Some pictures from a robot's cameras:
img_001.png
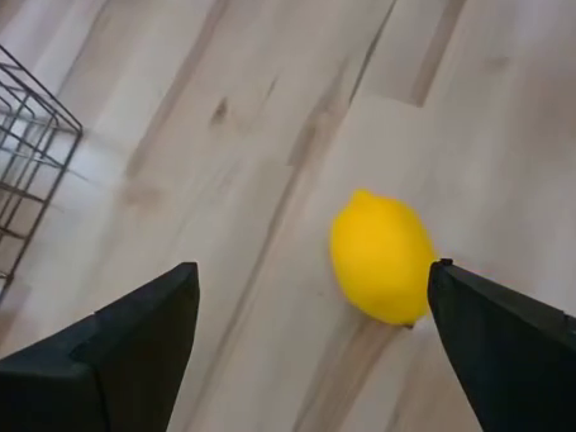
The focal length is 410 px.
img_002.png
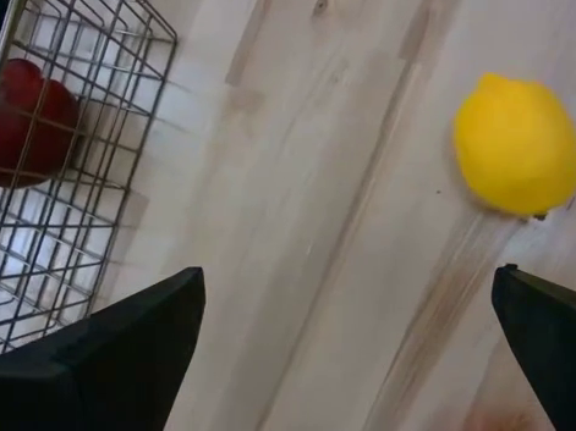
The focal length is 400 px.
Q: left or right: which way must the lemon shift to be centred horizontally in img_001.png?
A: left
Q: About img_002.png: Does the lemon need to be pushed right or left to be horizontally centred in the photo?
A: left
